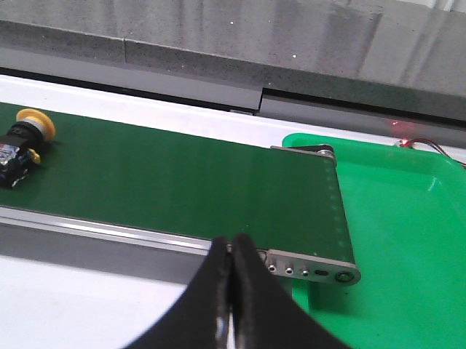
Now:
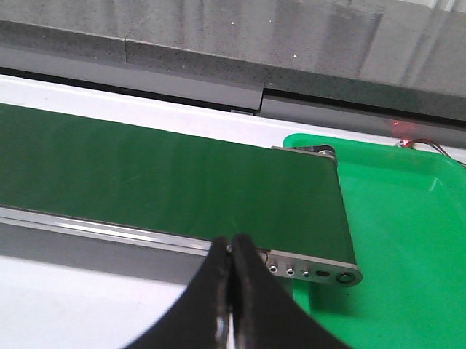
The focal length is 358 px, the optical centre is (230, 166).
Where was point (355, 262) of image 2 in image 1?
[354, 262]
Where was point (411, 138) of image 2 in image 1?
[410, 138]
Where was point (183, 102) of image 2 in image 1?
[183, 102]
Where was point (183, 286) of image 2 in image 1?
[184, 286]
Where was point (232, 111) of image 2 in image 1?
[232, 111]
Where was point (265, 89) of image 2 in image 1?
[264, 89]
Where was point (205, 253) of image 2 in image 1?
[206, 253]
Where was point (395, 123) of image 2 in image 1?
[394, 123]
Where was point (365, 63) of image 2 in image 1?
[365, 63]
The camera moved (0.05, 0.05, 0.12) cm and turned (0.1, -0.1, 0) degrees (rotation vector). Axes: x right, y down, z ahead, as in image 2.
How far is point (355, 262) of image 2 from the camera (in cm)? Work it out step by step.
Same point in image 1: (354, 262)
Lens distortion: small
Corrected for the turn = (354, 262) rotated by (-0.1, 0.1, 0) degrees = (355, 263)
Parallax in y = 263 - 262 = 1 px, too small to triangulate
Depth by eye ≈ 30.6 cm
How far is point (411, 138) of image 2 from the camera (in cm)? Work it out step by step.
Same point in image 1: (410, 138)
Lens distortion: small
Corrected for the turn = (410, 138) rotated by (-0.1, 0.1, 0) degrees = (411, 139)
Parallax in y = 139 - 138 = 1 px, too small to triangulate
Depth by eye ≈ 61.5 cm
